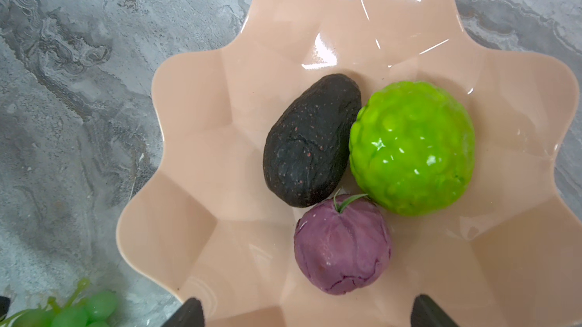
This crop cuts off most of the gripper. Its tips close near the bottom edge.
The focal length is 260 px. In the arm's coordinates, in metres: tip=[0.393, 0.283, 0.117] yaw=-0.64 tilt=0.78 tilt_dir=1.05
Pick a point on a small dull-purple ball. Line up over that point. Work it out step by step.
Small dull-purple ball: pixel (342, 243)
Where the gripper would land: (321, 291)
Error right in the picture ≈ 0.013 m
Error up in the picture ≈ 0.024 m
Picture right, in the arm's axes = (cos(yaw), sin(yaw)) = (cos(-0.64), sin(-0.64)) = (0.802, -0.597)
Picture up, in the arm's axes = (-sin(yaw), cos(yaw)) = (0.597, 0.802)
Move = error right × picture right + error up × picture up = 0.013 × (0.802, -0.597) + 0.024 × (0.597, 0.802) = (0.025, 0.011) m
Goal = tip + move = (0.393, 0.283) + (0.025, 0.011) = (0.418, 0.294) m
Length of the move = √(0.025² + 0.011²) = 0.027 m
Already lined up (within 0.02 m)? 0.027 ≥ 0.02, so no
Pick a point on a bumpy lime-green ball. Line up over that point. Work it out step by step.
Bumpy lime-green ball: pixel (413, 130)
Where the gripper would land: (321, 291)
Error right in the picture ≈ 0.049 m
Error up in the picture ≈ 0.074 m
Picture right, in the arm's axes = (cos(yaw), sin(yaw)) = (cos(-0.64), sin(-0.64)) = (0.802, -0.597)
Picture up, in the arm's axes = (-sin(yaw), cos(yaw)) = (0.597, 0.802)
Move = error right × picture right + error up × picture up = 0.049 × (0.802, -0.597) + 0.074 × (0.597, 0.802) = (0.083, 0.030) m
Goal = tip + move = (0.393, 0.283) + (0.083, 0.030) = (0.476, 0.313) m
Length of the move = √(0.083² + 0.030²) = 0.088 m
Already lined up (within 0.02 m)? 0.088 ≥ 0.02, so no
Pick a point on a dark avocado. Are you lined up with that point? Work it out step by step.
Dark avocado: pixel (306, 151)
Where the gripper would land: (321, 291)
Error right in the picture ≈ -0.008 m
Error up in the picture ≈ 0.074 m
Picture right, in the arm's axes = (cos(yaw), sin(yaw)) = (cos(-0.64), sin(-0.64)) = (0.802, -0.597)
Picture up, in the arm's axes = (-sin(yaw), cos(yaw)) = (0.597, 0.802)
Move = error right × picture right + error up × picture up = -0.008 × (0.802, -0.597) + 0.074 × (0.597, 0.802) = (0.038, 0.064) m
Goal = tip + move = (0.393, 0.283) + (0.038, 0.064) = (0.431, 0.347) m
Length of the move = √(0.038² + 0.064²) = 0.074 m
Lined up (within 0.02 m)? 0.074 ≥ 0.02, so no
